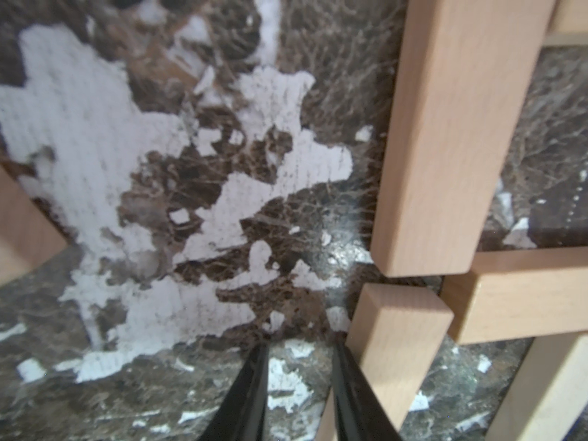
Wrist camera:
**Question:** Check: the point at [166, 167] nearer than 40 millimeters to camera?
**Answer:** no

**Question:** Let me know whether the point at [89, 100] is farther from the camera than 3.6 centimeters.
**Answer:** yes

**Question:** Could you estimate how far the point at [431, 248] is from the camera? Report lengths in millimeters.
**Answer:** That's 73 millimeters.

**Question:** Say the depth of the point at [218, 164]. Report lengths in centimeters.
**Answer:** About 7.1 centimeters from the camera.

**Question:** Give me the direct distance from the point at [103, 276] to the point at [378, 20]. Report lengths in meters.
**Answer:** approx 0.106 meters

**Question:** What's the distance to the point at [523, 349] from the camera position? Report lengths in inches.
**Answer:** The camera is 4.7 inches from the point at [523, 349].

